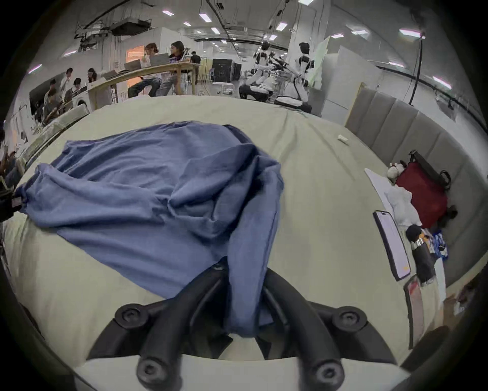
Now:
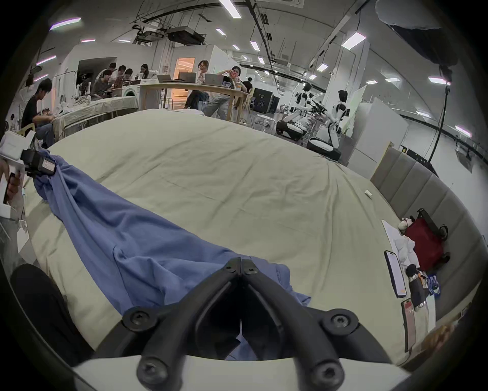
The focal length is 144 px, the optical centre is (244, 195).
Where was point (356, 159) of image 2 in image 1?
[328, 110]
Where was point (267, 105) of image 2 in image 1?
[229, 74]
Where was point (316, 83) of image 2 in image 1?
[277, 43]
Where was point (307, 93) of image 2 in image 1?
[267, 52]
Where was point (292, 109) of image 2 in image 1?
[253, 71]
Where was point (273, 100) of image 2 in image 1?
[235, 68]
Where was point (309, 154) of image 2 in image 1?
[267, 106]
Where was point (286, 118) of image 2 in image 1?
[248, 81]
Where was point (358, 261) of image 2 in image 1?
[329, 241]
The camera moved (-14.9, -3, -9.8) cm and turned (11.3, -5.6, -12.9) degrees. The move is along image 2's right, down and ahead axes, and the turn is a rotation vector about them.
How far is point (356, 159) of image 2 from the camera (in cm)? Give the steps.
Same point in image 1: (328, 110)
Lens distortion: too large to triangulate
Depth by eye ≈ 232.9 cm
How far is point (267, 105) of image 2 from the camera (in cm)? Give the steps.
Same point in image 1: (229, 74)
Lens distortion: too large to triangulate
Depth by eye ≈ 675.1 cm
